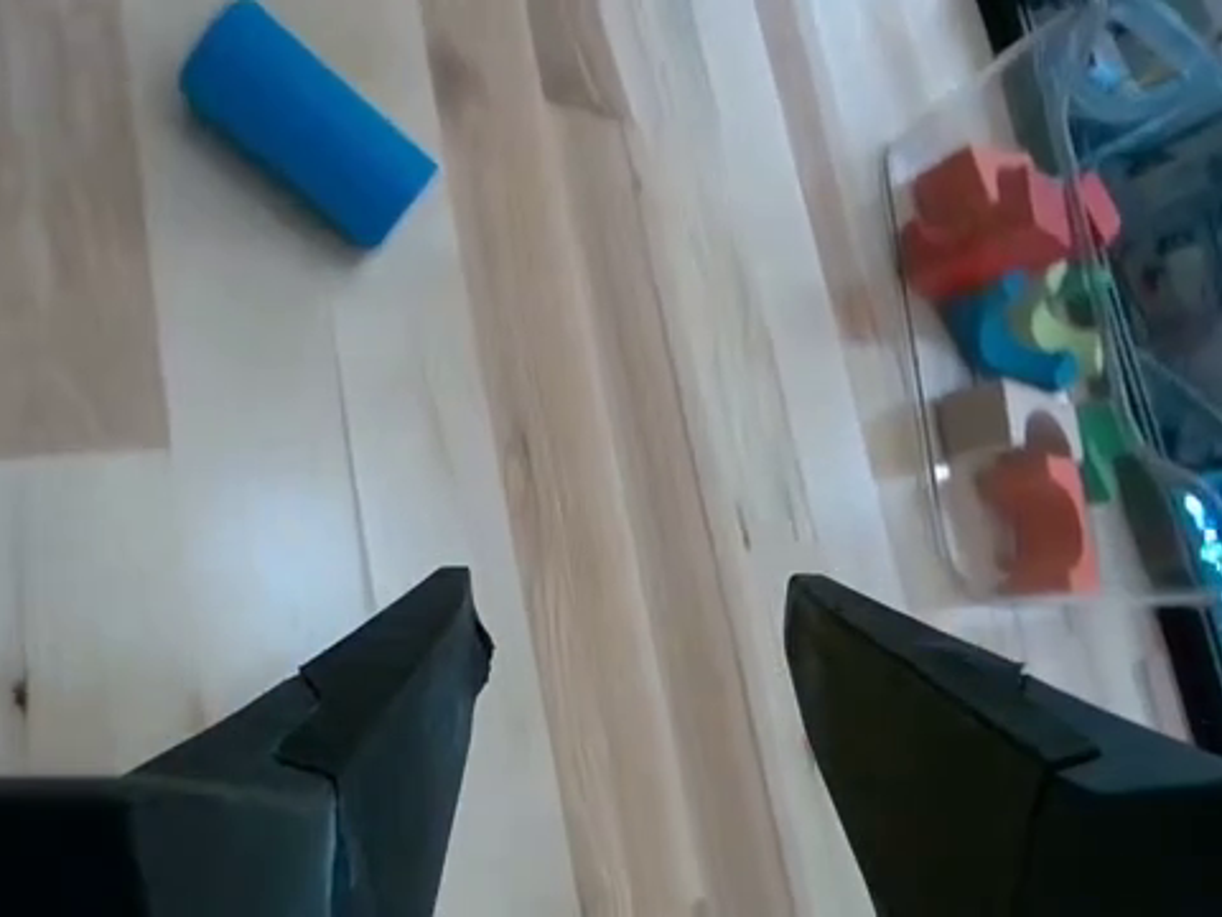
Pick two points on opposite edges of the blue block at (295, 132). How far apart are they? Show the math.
Real span ~ 2.9 cm
Edge pixels: (264, 168), (342, 81)
Span in pixels = sqrt((342 - 264)**2 + (168 - 81)**2) = 117 px
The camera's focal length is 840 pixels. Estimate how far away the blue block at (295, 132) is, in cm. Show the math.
Distance = focal length * real span / span in pixels = 840 * 2.9 / 117 = 20.8 cm
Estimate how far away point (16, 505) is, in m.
0.171
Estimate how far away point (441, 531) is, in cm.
22.5
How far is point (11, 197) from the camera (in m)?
0.183
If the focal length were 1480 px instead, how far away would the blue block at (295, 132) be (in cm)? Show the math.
Distance = focal length * real span / span in pixels = 1480 * 2.9 / 117 = 36.7 cm
